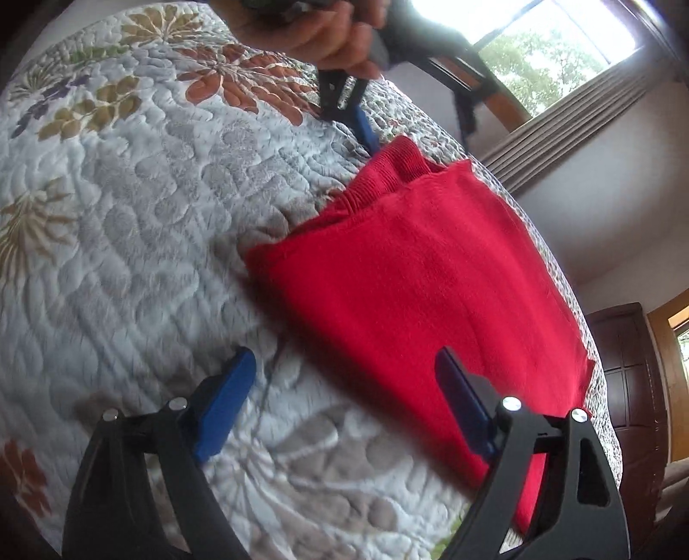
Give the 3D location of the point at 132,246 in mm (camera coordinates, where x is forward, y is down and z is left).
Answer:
(102, -19, 110)

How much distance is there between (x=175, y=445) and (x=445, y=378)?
10.8cm

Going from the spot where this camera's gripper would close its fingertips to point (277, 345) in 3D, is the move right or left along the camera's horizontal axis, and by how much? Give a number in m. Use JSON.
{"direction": "left", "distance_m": 0.035}

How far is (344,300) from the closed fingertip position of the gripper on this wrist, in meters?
0.031

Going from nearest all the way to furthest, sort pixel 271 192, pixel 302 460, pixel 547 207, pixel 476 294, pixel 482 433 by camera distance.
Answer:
pixel 482 433
pixel 302 460
pixel 271 192
pixel 476 294
pixel 547 207

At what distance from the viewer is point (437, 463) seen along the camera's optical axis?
133 mm

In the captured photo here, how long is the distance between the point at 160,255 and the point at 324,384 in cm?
10.8

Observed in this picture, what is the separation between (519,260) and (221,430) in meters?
0.318

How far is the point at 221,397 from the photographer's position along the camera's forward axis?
0.080 metres

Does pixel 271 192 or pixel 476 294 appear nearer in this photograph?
pixel 271 192

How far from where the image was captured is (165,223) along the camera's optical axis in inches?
4.58

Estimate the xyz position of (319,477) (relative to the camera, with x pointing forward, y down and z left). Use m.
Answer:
(0.103, 0.095, 0.013)

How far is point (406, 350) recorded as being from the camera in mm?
146

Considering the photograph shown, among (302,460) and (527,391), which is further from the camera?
(527,391)

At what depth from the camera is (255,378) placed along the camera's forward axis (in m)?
0.113

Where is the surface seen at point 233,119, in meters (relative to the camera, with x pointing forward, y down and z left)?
(0.163, -0.127, 0.087)

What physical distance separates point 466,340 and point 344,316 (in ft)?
0.296

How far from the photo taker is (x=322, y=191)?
18.6 centimetres

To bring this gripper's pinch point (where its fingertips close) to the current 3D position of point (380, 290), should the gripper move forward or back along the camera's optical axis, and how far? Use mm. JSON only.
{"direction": "forward", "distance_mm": 26}

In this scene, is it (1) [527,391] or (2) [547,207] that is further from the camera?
(2) [547,207]

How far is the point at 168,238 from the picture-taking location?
4.54 inches

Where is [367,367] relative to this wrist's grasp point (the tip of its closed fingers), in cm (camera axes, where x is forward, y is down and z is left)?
(0.7, 0.8, -1.1)

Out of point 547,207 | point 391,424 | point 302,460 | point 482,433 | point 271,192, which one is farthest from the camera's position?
point 547,207

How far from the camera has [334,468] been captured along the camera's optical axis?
0.355 feet

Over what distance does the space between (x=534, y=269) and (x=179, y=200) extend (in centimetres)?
36.6

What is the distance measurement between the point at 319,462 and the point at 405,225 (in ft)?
0.523

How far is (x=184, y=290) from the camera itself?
0.112 meters
